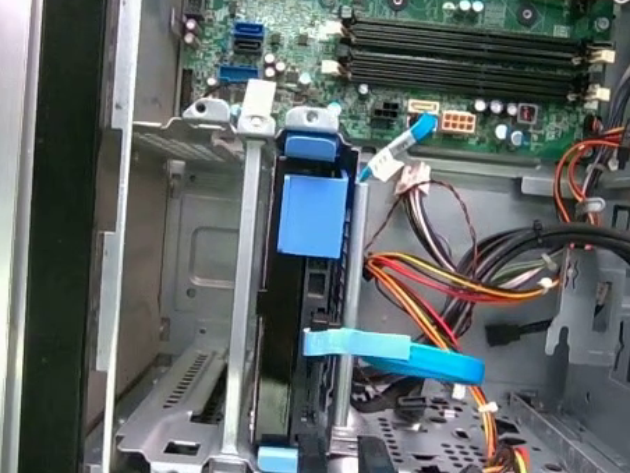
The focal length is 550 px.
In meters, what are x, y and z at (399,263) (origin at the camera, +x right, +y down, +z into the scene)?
(0.042, 0.013, 0.276)

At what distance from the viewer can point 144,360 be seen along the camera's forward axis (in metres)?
0.281

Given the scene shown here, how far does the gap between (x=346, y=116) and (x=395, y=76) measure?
0.115 ft

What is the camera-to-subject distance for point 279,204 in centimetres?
18.4

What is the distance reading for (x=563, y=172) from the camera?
1.077ft

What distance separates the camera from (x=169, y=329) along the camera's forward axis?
13.18 inches

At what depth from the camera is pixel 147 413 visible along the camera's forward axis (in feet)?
0.718

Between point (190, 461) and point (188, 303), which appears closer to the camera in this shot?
point (190, 461)

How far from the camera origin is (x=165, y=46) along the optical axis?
0.937ft

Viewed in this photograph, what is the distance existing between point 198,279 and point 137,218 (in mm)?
79

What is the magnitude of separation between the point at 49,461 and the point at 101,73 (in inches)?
4.69

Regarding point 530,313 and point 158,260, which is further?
point 530,313

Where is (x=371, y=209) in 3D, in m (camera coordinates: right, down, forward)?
(0.034, -0.016, 0.331)

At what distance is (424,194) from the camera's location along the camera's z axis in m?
0.316

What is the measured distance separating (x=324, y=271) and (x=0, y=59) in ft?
0.887

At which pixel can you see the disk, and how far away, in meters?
(314,218), 0.181 meters

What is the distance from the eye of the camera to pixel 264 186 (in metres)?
0.187

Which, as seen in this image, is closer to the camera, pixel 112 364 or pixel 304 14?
pixel 112 364
